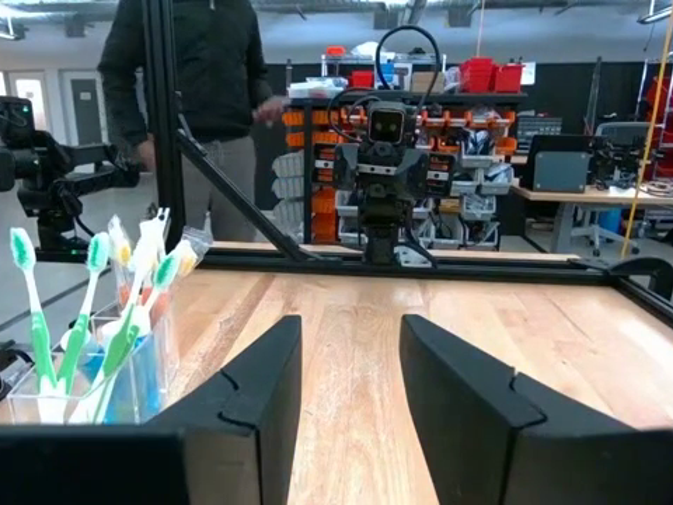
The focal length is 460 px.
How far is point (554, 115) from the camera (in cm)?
454.4
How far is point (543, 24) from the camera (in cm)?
446.9
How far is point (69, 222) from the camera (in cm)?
83.5
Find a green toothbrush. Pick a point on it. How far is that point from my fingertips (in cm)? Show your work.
Where the fingertips would meet: at (350, 332), depth ≈ 10.9 cm
Green toothbrush: at (100, 244), depth ≈ 34.9 cm
Ahead = object depth - fingertip depth = 34.9 - 10.9 = 24.0 cm
Right of the fingertips ≈ -17.0 cm
Down from the fingertips ≈ -2.6 cm
Straight-line distance = √(ahead² + right² + down²) = √(24.0² + (-17.0)² + (-2.6)²) = 29.5 cm
